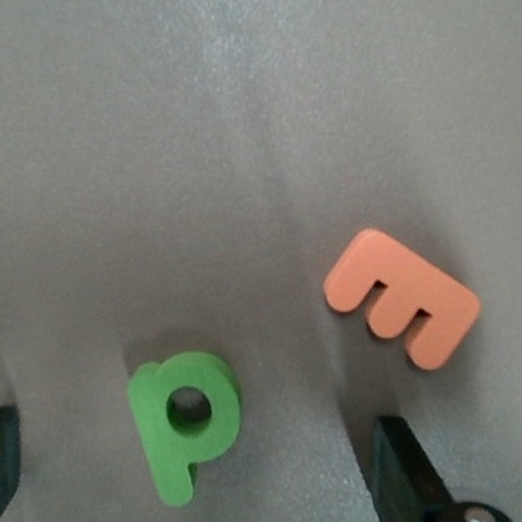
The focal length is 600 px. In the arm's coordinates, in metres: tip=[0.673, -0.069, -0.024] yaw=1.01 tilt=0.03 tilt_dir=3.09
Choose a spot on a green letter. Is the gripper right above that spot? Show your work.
Green letter: at (184, 420)
Spot straight below the gripper: (195, 440)
Error right in the image ~ -0.001 m
Error up in the image ~ 0.015 m
Image right, in the arm's axes = (cos(yaw), sin(yaw)) = (cos(1.01), sin(1.01)) = (0.532, 0.847)
Image up, in the arm's axes = (-sin(yaw), cos(yaw)) = (-0.847, 0.532)
Move = error right * image right + error up * image up = -0.001 * (0.532, 0.847) + 0.015 * (-0.847, 0.532) = (-0.013, 0.007) m
Target = tip + move = (0.673, -0.069) + (-0.013, 0.007) = (0.660, -0.062) m
Distance to move = sqrt((-0.013)**2 + 0.007**2) = 0.015 m
Lined up (within 0.02 m)? 0.015 < 0.02, so yes
